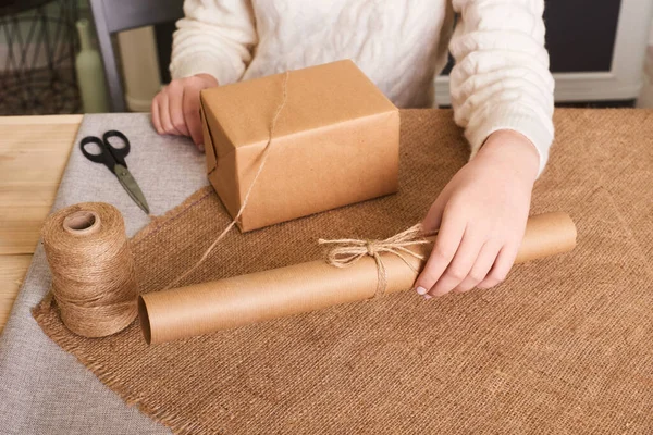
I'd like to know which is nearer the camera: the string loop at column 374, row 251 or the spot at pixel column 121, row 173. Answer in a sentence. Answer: Comparing the string loop at column 374, row 251 and the spot at pixel column 121, row 173, the smaller distance from the camera belongs to the string loop at column 374, row 251.
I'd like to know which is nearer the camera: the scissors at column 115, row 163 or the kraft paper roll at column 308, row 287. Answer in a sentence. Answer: Comparing the scissors at column 115, row 163 and the kraft paper roll at column 308, row 287, the smaller distance from the camera belongs to the kraft paper roll.
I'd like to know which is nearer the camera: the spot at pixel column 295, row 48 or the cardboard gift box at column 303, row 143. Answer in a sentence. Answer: Comparing the spot at pixel column 295, row 48 and the cardboard gift box at column 303, row 143, the smaller distance from the camera belongs to the cardboard gift box at column 303, row 143.
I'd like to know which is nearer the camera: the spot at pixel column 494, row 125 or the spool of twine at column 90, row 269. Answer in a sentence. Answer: Comparing the spot at pixel column 494, row 125 and the spool of twine at column 90, row 269, the smaller distance from the camera belongs to the spool of twine at column 90, row 269.
